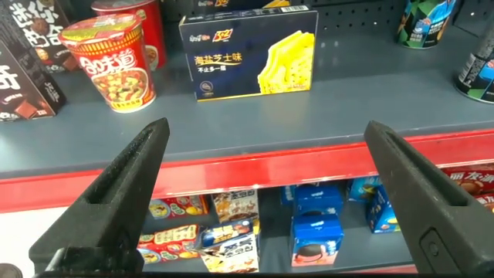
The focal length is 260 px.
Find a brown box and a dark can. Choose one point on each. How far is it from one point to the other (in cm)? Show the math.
Brown box: pixel (32, 96), depth ≈ 32.5 cm
Dark can: pixel (428, 12), depth ≈ 39.3 cm
Offset in the image plane ≈ 57.2 cm
Depth offset = 39.3 - 32.5 = 6.8 cm
Total distance = √(offset in the image plane² + depth offset²) = √(57.2² + 6.8²) = 57.6 cm
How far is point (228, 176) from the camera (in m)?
0.278
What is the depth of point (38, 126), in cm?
33.2
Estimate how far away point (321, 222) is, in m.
0.514
